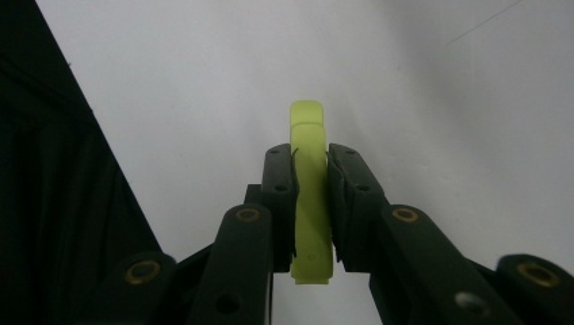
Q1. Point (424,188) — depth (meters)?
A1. Looks like 0.170 m.

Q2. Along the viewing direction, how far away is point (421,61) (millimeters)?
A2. It's roughly 171 mm from the lens.

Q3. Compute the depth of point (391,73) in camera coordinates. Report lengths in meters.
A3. Looks like 0.174 m.

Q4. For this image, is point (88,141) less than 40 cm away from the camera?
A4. Yes.

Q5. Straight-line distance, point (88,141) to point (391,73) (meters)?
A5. My estimate is 0.274 m.

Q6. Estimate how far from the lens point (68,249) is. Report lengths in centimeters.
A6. 25.8 cm, roughly.

